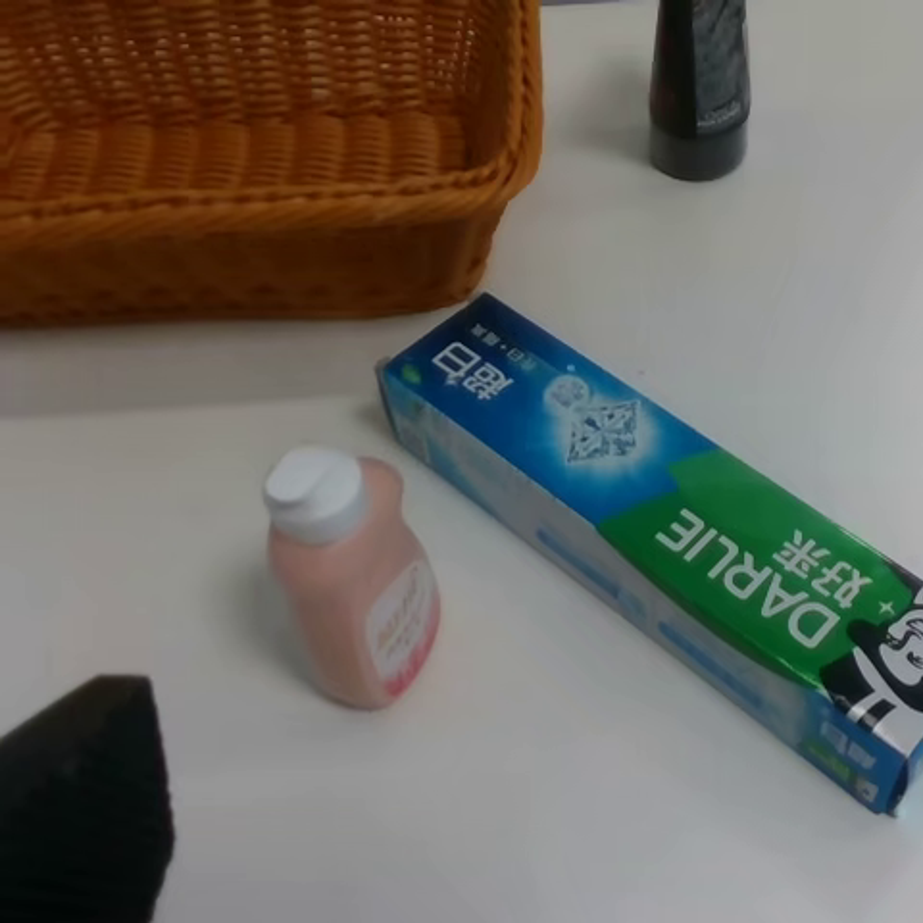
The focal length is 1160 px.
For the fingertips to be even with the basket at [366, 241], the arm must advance 34.5 cm.
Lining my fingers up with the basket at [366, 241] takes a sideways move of 9.7 cm left.
